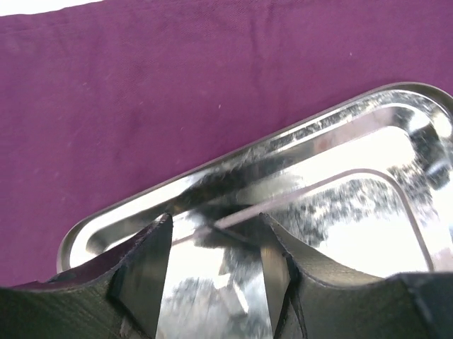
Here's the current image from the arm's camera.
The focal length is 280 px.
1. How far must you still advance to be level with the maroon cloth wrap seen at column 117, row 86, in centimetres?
6.8 centimetres
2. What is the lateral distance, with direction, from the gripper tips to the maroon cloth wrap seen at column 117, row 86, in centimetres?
Left 6.0 centimetres
